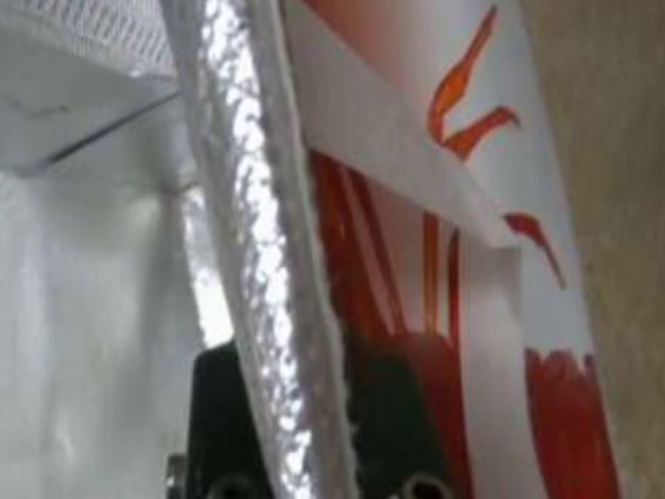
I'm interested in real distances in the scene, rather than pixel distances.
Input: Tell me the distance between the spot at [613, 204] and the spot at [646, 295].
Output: ~66 mm
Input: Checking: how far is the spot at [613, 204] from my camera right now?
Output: ~605 mm
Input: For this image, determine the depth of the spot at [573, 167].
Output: ~626 mm
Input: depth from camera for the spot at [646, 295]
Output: ~567 mm
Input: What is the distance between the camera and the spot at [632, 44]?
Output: ~667 mm
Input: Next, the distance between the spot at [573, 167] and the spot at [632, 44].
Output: ~110 mm
